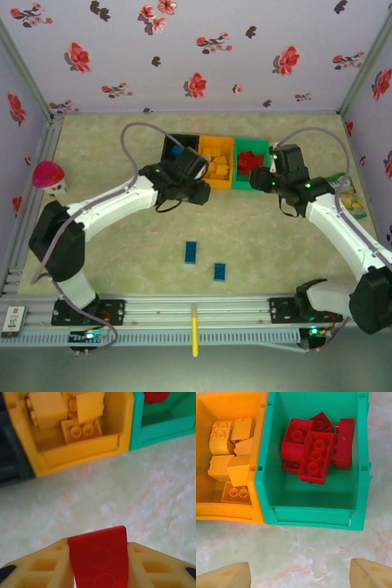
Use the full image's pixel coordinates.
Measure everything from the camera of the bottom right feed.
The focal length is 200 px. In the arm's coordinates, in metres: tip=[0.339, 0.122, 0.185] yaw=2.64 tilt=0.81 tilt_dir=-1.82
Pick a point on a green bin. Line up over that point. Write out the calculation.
Green bin: pixel (309, 517)
Spot straight below the gripper: (332, 564)
Gap right in the picture ≈ -0.020 m
Gap up in the picture ≈ 0.054 m
Picture right, in the arm's axes = (cos(yaw), sin(yaw)) = (cos(2.64), sin(2.64)) = (-0.877, 0.481)
Picture up, in the arm's axes = (-sin(yaw), cos(yaw)) = (-0.481, -0.877)
Move = gap right × picture right + gap up × picture up = -0.020 × (-0.877, 0.481) + 0.054 × (-0.481, -0.877) = (-0.008, -0.057) m
Goal = tip + move = (0.339, 0.122) + (-0.008, -0.057) = (0.331, 0.065) m
Distance to move = √((-0.008)² + (-0.057)²) = 0.058 m
Lined up to begin with (within 0.02 m)? 0.058 ≥ 0.02, so no
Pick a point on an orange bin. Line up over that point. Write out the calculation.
Orange bin: pixel (224, 513)
Spot straight below the gripper: (332, 564)
Gap right in the picture ≈ -0.136 m
Gap up in the picture ≈ 0.068 m
Picture right, in the arm's axes = (cos(yaw), sin(yaw)) = (cos(2.64), sin(2.64)) = (-0.877, 0.481)
Picture up, in the arm's axes = (-sin(yaw), cos(yaw)) = (-0.481, -0.877)
Move = gap right × picture right + gap up × picture up = -0.136 × (-0.877, 0.481) + 0.068 × (-0.481, -0.877) = (0.087, -0.125) m
Goal = tip + move = (0.339, 0.122) + (0.087, -0.125) = (0.426, -0.003) m
Distance to move = √(0.087² + (-0.125)²) = 0.152 m
Lined up to begin with (within 0.02 m)? 0.152 ≥ 0.02, so no
